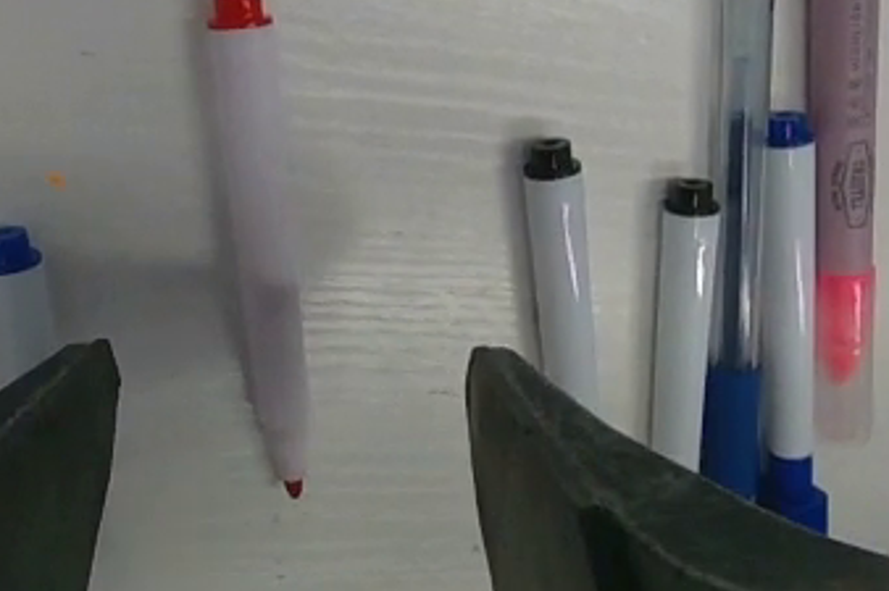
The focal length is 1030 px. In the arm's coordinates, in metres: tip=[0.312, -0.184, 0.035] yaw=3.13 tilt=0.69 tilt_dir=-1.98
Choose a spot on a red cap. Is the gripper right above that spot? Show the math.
Red cap: at (238, 9)
Spot straight below the gripper: (252, 315)
Gap right in the image ≈ -0.002 m
Gap up in the image ≈ 0.049 m
Image right, in the arm's axes = (cos(yaw), sin(yaw)) = (cos(3.13), sin(3.13)) = (-1.000, 0.012)
Image up, in the arm's axes = (-sin(yaw), cos(yaw)) = (-0.012, -1.000)
Move = gap right × image right + gap up × image up = -0.002 × (-1.000, 0.012) + 0.049 × (-0.012, -1.000) = (0.001, -0.049) m
Goal = tip + move = (0.312, -0.184) + (0.001, -0.049) = (0.313, -0.233) m
Distance to move = √(0.001² + (-0.049)²) = 0.049 m
Lined up (within 0.02 m)? 0.049 ≥ 0.02, so no
